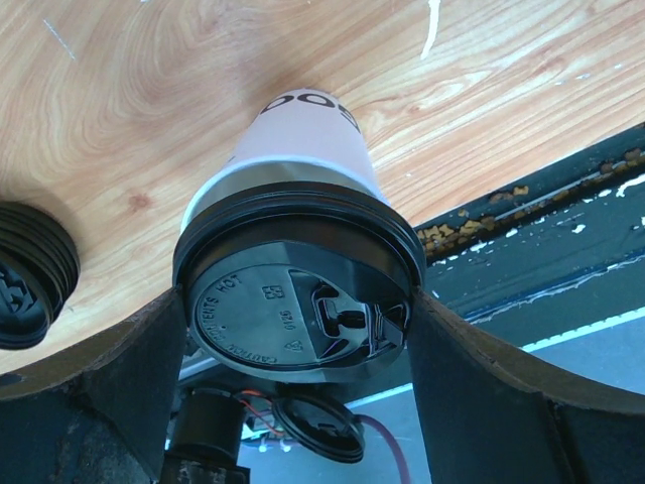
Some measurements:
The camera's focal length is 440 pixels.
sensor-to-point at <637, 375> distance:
383 millimeters
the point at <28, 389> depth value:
62 millimeters
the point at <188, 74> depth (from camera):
237 millimeters
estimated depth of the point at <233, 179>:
143 millimeters
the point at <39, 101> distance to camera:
247 millimeters
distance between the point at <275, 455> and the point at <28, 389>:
483 millimeters
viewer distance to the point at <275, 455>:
491 millimeters
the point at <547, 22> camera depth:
220 millimeters
